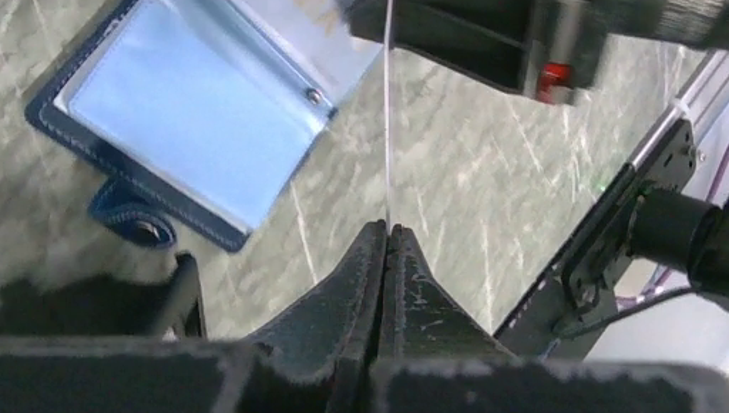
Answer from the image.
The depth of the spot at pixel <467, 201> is 15.0 inches.
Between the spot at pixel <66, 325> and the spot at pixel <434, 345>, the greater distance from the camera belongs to the spot at pixel <66, 325>.
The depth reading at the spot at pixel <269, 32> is 9.8 inches.
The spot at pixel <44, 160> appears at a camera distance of 9.0 inches.
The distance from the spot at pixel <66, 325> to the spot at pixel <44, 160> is 2.6 inches.
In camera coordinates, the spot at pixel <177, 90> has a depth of 9.3 inches.
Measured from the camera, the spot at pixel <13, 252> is 9.1 inches away.
